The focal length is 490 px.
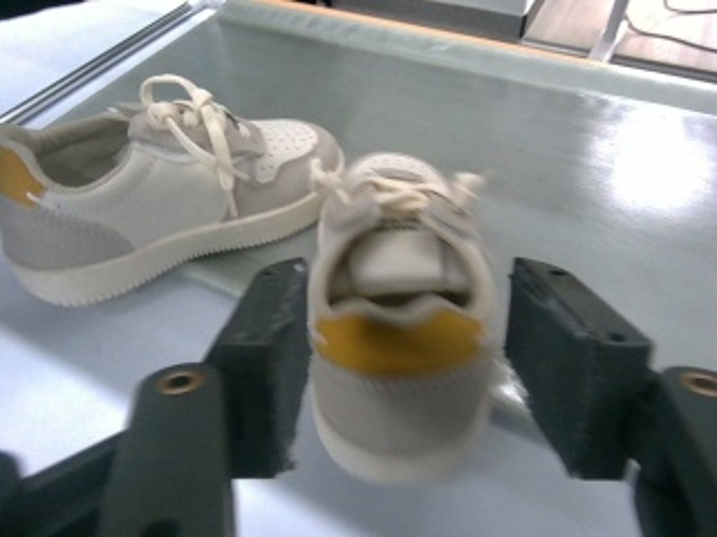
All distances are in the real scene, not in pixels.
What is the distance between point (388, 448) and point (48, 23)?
50.8 cm

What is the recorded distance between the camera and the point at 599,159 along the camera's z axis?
0.919 ft

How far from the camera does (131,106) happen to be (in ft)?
0.705

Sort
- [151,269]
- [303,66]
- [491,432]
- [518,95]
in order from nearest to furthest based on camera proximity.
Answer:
[491,432] → [151,269] → [518,95] → [303,66]

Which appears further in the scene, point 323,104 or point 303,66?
point 303,66

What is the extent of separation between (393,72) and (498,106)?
0.271 feet

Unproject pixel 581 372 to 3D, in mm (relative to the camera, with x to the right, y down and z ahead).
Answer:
(34, 16, 73)

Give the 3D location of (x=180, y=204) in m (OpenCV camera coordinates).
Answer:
(-0.077, -0.028, 0.212)

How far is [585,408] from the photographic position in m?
0.072

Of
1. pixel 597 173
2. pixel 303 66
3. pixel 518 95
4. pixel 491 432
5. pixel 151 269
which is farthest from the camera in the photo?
pixel 303 66

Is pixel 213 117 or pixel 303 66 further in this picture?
pixel 303 66

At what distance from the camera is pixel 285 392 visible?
7.6 centimetres

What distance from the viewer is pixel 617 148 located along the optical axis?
286 millimetres

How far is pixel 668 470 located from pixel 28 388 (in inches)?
9.33

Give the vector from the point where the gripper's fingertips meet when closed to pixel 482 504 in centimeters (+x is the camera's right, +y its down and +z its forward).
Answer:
(3.3, 7.7, 5.9)

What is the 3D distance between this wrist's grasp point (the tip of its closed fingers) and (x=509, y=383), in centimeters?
10.4

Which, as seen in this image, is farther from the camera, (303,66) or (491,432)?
(303,66)

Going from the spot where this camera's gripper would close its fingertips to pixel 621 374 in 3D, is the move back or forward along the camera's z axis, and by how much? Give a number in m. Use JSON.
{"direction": "back", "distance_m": 0.042}

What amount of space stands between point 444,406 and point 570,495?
96 millimetres

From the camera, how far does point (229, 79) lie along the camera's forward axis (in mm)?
361

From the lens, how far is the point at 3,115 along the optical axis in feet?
1.142

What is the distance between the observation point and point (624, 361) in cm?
7.0

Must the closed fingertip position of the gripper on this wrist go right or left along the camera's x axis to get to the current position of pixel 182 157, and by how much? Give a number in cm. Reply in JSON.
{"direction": "left", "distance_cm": 8.4}

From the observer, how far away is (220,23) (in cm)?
42.0

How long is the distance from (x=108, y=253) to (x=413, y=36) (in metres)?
0.289

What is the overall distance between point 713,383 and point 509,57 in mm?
341

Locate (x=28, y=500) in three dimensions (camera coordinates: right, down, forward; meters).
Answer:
(-0.038, 0.027, 0.056)
